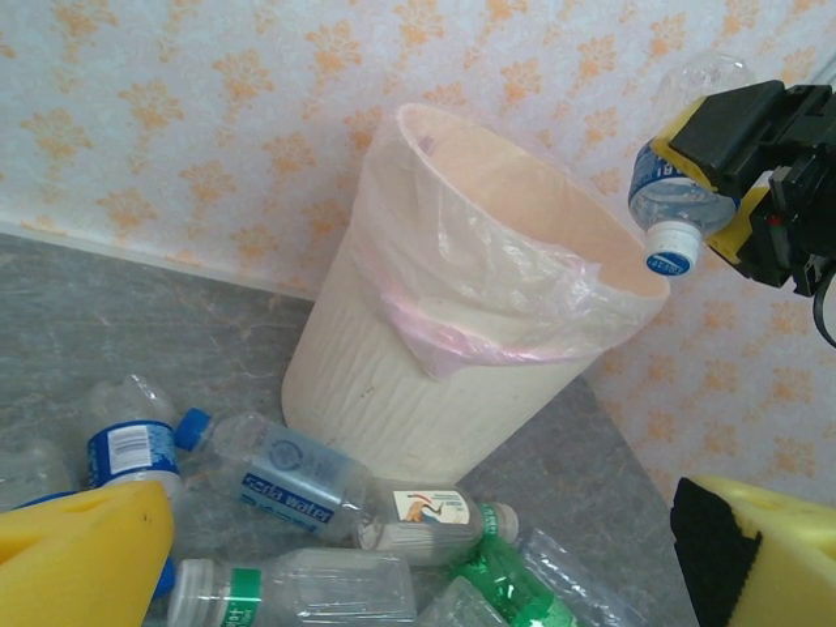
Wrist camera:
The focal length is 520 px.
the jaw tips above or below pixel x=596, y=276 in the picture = Below.
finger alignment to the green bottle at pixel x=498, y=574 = Right by 0.069 m, down by 0.313 m.
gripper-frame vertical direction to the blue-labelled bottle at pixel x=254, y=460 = Down.
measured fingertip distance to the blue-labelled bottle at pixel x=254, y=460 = 0.332 m.
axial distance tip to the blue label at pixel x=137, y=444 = 0.207 m.
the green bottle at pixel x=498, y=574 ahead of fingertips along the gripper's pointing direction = 0.225 m.
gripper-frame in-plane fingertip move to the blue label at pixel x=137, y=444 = Left by 0.194 m, down by 0.163 m.
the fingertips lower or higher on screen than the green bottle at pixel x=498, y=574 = Higher.
